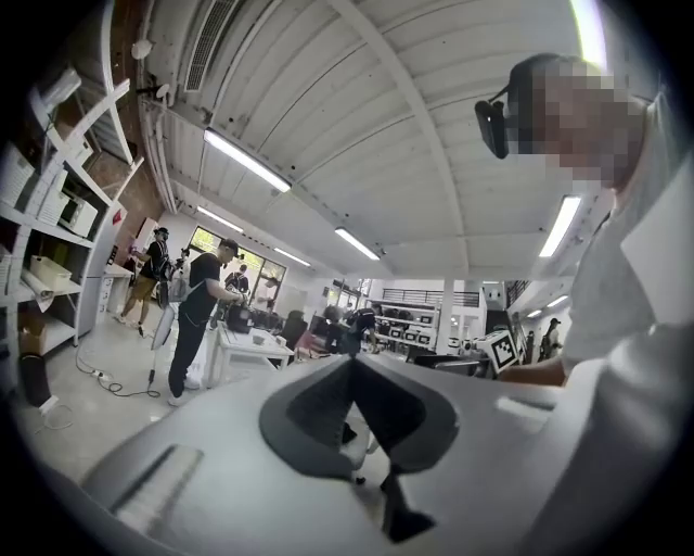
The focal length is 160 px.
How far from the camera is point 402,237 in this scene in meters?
3.05

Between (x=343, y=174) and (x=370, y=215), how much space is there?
2.939ft

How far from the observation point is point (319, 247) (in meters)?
4.40

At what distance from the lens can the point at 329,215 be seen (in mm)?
2776

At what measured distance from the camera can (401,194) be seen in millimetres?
2052

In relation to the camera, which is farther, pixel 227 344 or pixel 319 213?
pixel 319 213

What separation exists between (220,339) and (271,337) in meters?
0.57

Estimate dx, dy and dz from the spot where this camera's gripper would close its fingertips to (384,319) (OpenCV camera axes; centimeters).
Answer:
(83.3, 102.4, 380.2)

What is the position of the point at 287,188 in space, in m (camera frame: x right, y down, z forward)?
(-0.797, -1.122, 1.860)

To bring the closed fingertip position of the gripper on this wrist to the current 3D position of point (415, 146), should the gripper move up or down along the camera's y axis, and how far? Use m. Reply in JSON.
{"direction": "up", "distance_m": 1.387}

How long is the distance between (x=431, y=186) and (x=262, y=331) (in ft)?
8.91

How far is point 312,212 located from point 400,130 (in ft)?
5.94

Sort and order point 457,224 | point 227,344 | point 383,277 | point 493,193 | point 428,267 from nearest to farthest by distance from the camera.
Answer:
point 227,344
point 493,193
point 457,224
point 428,267
point 383,277

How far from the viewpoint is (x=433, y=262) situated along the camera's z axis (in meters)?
3.66

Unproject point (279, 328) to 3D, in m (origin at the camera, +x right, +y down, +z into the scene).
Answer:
(-1.505, 1.105, 3.202)

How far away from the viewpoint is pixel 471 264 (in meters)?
3.23

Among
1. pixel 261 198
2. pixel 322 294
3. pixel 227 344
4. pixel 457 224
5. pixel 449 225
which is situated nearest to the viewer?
pixel 227 344

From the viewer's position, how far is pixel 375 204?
237.9cm

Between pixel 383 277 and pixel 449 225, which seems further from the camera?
pixel 383 277

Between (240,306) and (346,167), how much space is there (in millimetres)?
2003

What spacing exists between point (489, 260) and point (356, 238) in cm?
284.6

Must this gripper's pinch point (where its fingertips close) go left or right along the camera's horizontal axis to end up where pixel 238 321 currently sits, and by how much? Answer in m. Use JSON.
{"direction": "left", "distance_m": 1.084}

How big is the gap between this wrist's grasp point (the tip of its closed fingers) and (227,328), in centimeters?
176.2

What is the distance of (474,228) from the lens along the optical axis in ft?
7.14

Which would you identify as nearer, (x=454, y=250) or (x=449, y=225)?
(x=449, y=225)

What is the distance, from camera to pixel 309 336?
383.1 centimetres

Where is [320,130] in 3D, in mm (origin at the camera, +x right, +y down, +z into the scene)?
(-323, -1570, 1399)
